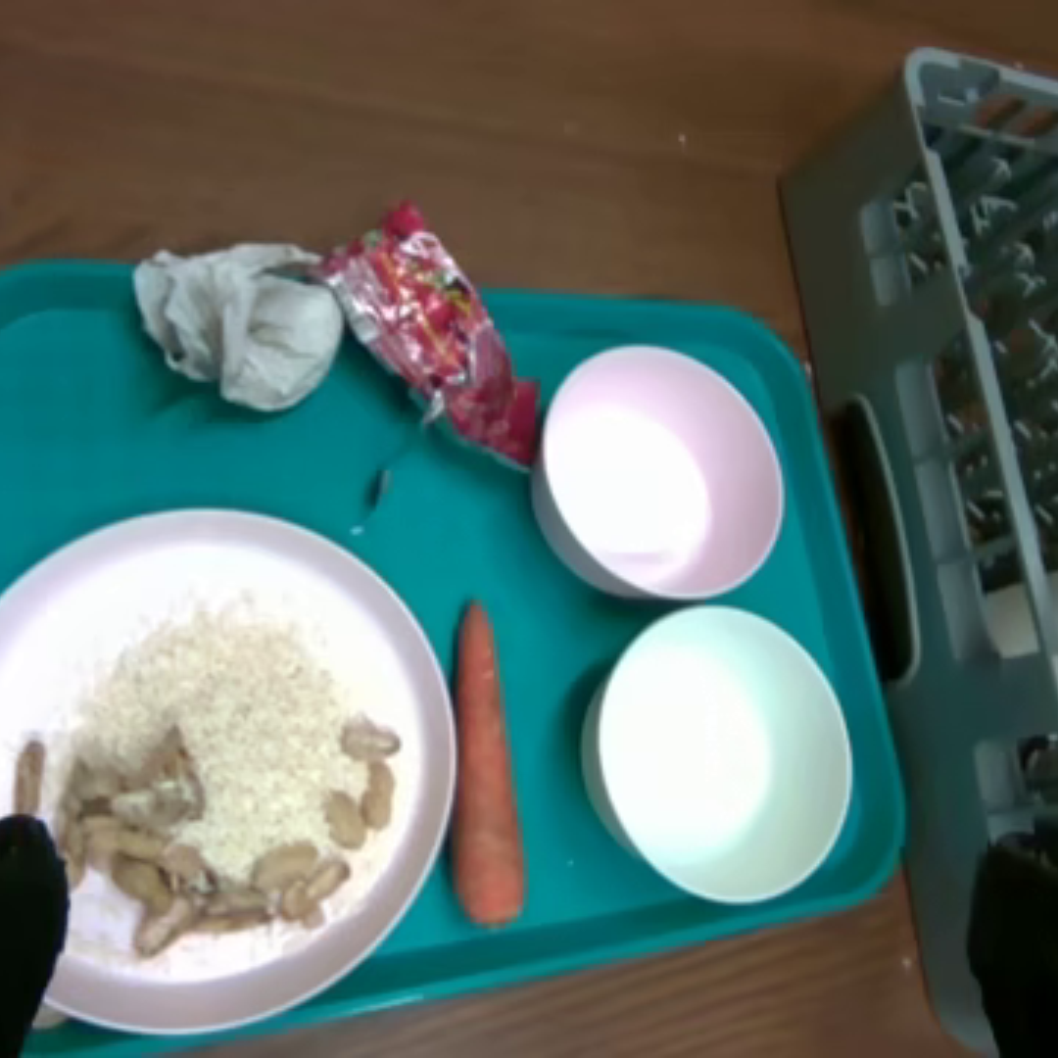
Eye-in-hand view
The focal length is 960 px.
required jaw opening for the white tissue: 8 cm
